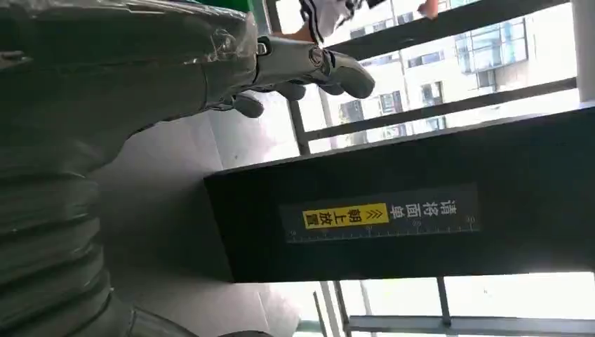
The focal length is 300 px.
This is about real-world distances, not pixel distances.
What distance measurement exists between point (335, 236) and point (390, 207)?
0.071m

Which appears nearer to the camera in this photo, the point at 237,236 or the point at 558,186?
the point at 558,186

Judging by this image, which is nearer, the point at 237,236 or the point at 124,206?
the point at 124,206

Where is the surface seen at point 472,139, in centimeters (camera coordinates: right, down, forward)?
(16.0, -2.9, 28.0)

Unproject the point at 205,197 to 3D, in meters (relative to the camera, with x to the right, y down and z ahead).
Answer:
(-0.121, 0.035, 0.374)

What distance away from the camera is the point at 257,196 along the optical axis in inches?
14.28

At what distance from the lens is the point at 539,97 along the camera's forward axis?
1.857 meters

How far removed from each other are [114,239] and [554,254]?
385mm

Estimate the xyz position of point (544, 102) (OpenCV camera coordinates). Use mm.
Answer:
(1527, -429, 1876)

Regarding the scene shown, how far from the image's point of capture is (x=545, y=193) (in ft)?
0.882

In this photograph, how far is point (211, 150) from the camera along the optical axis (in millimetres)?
408

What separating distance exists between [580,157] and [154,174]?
0.386 meters

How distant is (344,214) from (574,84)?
2.208m

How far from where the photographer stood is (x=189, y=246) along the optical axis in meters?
0.326

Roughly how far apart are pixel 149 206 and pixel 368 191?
0.216 metres

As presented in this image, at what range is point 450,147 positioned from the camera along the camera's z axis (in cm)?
28.7

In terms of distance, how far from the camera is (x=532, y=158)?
268mm

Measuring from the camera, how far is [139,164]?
0.274m

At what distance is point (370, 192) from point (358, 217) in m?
0.032

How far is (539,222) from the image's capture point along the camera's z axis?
0.900ft

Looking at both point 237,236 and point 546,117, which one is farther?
point 237,236
